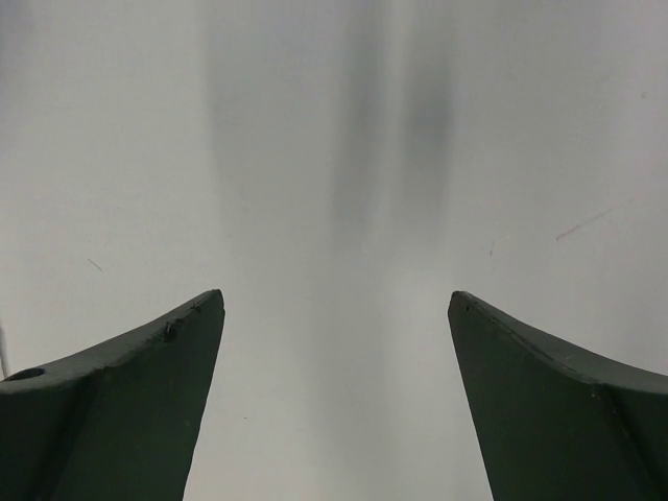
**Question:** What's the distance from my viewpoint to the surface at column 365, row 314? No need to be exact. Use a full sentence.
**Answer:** The depth of the surface at column 365, row 314 is 28 centimetres.

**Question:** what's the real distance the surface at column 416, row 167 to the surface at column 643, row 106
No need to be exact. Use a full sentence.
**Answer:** The 3D distance between the surface at column 416, row 167 and the surface at column 643, row 106 comes to 12 centimetres.

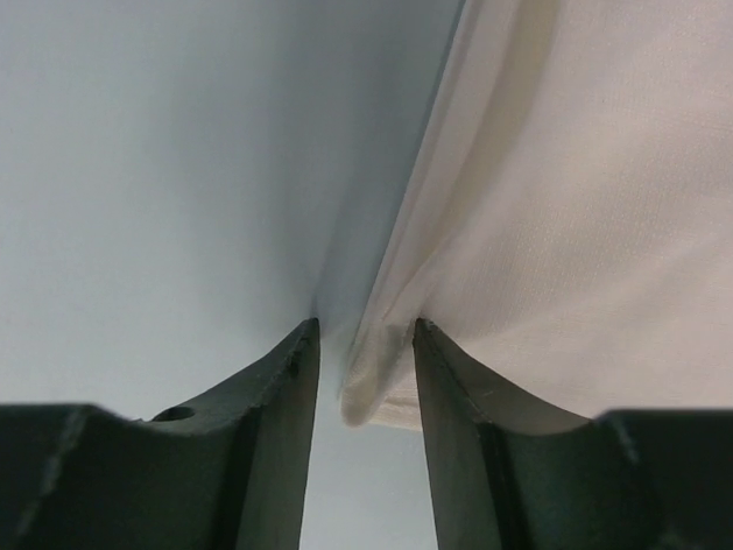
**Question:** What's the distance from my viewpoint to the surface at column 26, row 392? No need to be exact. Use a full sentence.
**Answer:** The depth of the surface at column 26, row 392 is 16 centimetres.

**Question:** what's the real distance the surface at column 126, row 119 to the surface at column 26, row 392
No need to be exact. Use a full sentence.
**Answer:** The 3D distance between the surface at column 126, row 119 and the surface at column 26, row 392 comes to 11 centimetres.

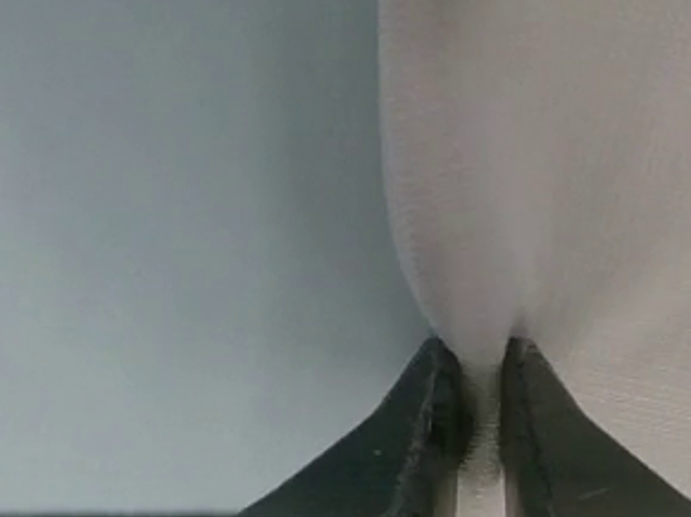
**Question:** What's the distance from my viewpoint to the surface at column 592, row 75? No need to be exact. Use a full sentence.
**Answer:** The depth of the surface at column 592, row 75 is 13 centimetres.

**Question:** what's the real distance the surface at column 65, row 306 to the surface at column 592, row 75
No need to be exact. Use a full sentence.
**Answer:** The 3D distance between the surface at column 65, row 306 and the surface at column 592, row 75 comes to 9 centimetres.

